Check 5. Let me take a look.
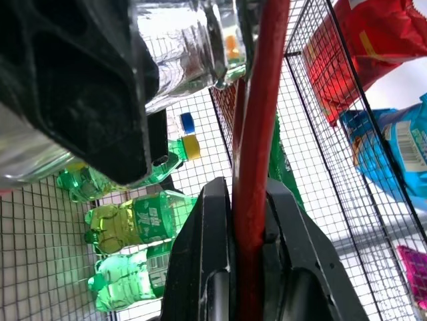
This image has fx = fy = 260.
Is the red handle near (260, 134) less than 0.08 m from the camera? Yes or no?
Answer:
Yes.
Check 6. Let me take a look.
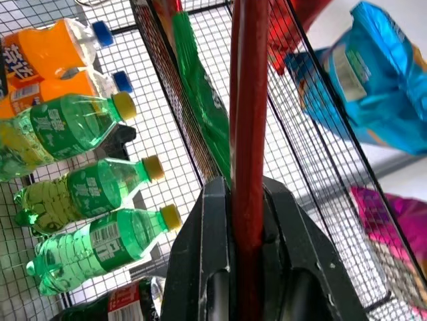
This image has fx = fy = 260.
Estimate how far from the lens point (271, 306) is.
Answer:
Roughly 0.061 m.
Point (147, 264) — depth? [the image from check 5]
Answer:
Roughly 0.289 m.
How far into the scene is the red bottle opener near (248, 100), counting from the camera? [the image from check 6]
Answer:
Roughly 0.058 m.
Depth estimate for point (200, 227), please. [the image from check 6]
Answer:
Roughly 0.067 m.
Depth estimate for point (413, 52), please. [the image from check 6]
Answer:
Roughly 0.180 m.
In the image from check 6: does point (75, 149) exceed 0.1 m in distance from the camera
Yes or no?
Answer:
Yes.
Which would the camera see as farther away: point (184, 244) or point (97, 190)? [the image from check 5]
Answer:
Point (97, 190).
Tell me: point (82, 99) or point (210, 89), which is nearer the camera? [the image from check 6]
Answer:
Point (210, 89).
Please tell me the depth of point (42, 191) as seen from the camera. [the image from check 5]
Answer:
Roughly 0.248 m.
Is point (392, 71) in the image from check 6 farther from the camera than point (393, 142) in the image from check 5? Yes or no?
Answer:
No.
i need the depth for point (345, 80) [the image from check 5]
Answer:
Roughly 0.327 m.
